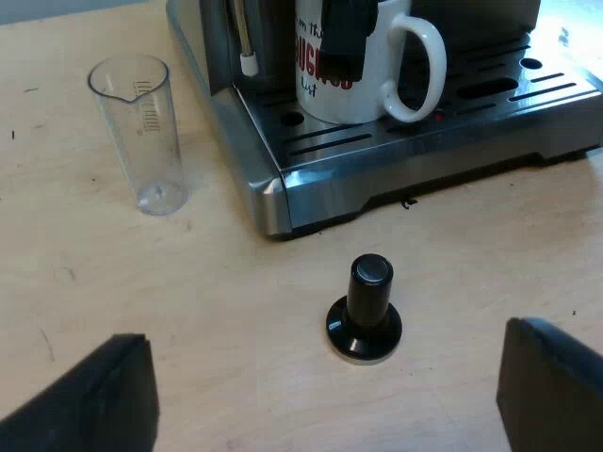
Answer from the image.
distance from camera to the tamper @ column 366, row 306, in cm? 33.6 centimetres
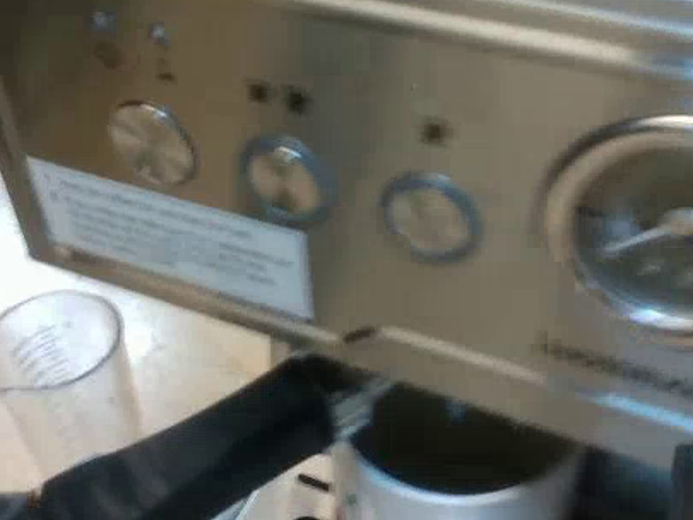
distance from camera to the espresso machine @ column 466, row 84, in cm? 17.0 centimetres
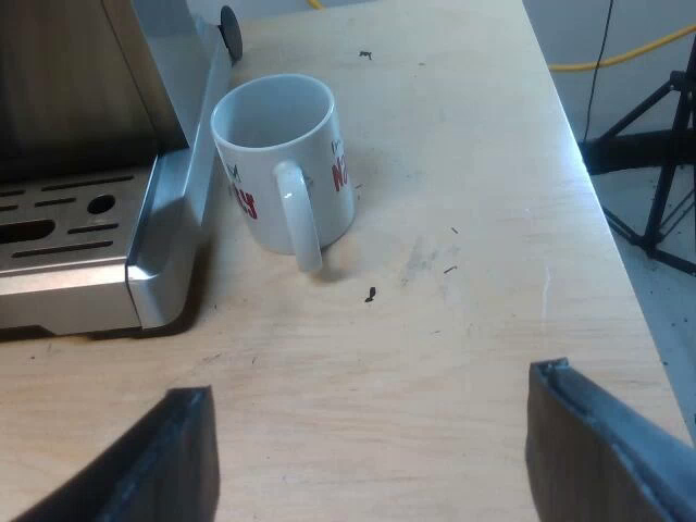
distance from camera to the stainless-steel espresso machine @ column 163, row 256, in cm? 41.2 centimetres
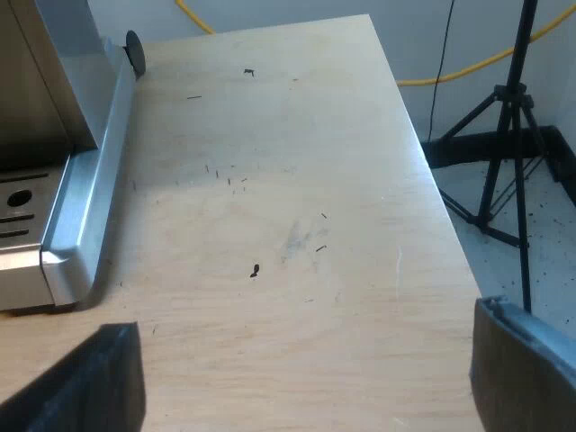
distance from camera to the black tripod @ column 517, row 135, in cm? 124.0 centimetres
